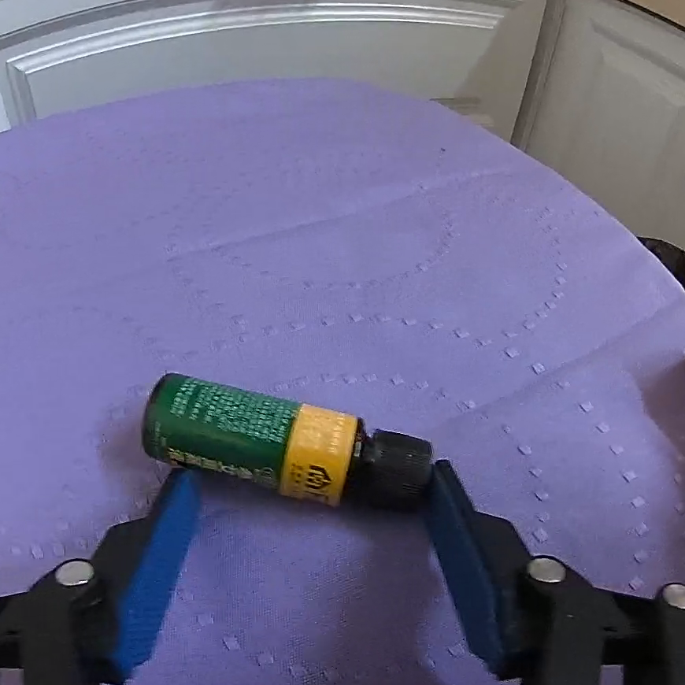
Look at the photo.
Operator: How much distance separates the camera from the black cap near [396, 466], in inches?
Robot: 4.2 inches
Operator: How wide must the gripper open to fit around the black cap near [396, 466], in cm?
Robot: 1.8 centimetres
